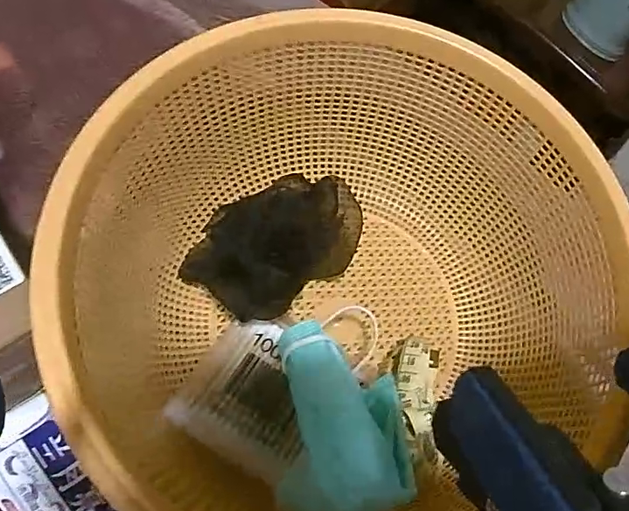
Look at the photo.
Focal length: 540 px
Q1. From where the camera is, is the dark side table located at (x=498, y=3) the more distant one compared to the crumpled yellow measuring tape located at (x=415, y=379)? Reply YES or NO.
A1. YES.

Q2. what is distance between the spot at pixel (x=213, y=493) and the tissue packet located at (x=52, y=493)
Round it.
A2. As the crow flies, the spot at pixel (x=213, y=493) to the tissue packet located at (x=52, y=493) is 8 cm.

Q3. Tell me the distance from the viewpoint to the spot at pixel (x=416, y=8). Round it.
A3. Relative to the camera, the spot at pixel (x=416, y=8) sits at a depth of 100 cm.

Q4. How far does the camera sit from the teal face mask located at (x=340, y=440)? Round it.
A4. The distance between the lens and the teal face mask located at (x=340, y=440) is 20 cm.

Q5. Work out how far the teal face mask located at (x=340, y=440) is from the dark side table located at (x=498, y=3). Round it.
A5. Taking depth into account, the teal face mask located at (x=340, y=440) and the dark side table located at (x=498, y=3) are 81 cm apart.

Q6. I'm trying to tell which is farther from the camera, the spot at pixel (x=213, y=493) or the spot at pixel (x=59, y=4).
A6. Of the spot at pixel (x=213, y=493) and the spot at pixel (x=59, y=4), the more distant from the viewpoint is the spot at pixel (x=59, y=4).

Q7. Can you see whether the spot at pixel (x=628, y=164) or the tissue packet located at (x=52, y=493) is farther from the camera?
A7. Ranking the spot at pixel (x=628, y=164) and the tissue packet located at (x=52, y=493) by depth, the farther comes out as the spot at pixel (x=628, y=164).

